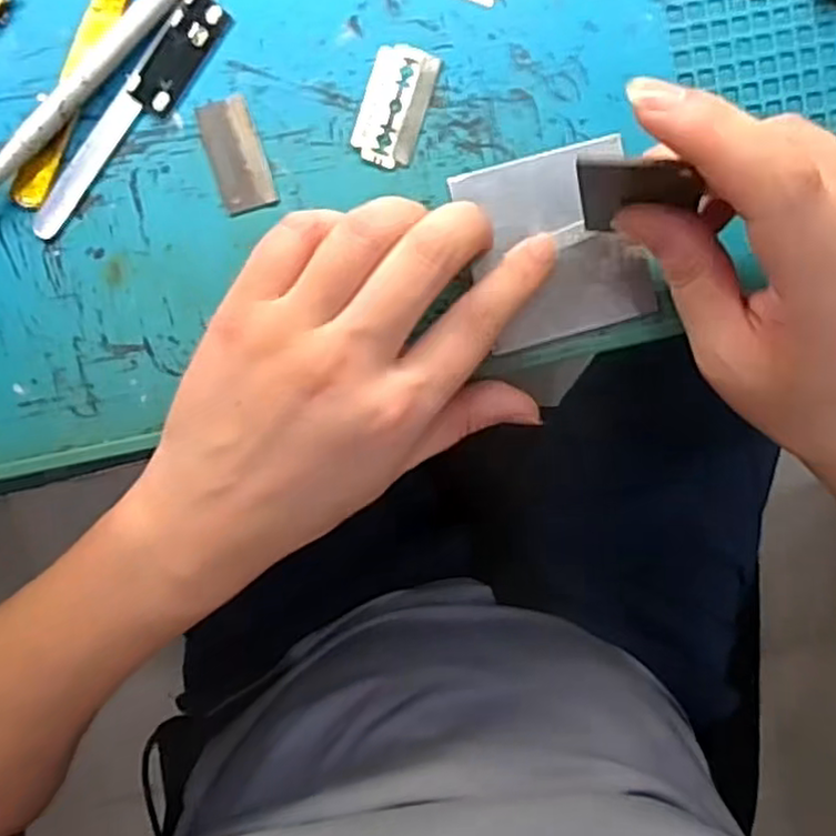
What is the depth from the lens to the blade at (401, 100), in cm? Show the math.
Edge pixels: (413, 46), (374, 166)
Physical size across the view ≈ 4.6 cm
Size in pixels = √((413 − 374)² + (166 − 46)²) = 126 px
Focal length ≈ 740 px
Depth = focal length × physical size ÷ size in pixels = 740 × 4.6 ÷ 126 = 27.0 cm
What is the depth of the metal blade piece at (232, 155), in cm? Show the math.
Edge pixels: (218, 100), (254, 210)
Physical size across the view ≈ 4.2 cm
Size in pixels = √((254 − 218)² + (210 − 100)²) = 116 px
Depth = focal length × physical size ÷ size in pixels = 740 × 4.2 ÷ 116 = 26.8 cm
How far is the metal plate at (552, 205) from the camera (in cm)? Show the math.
Edge pixels: (533, 154), (582, 333)
Physical size across the view ≈ 7.0 cm
Size in pixels = √((582 − 533)² + (333 − 154)²) = 186 px
Depth = focal length × physical size ÷ size in pixels = 740 × 7.0 ÷ 186 = 27.8 cm
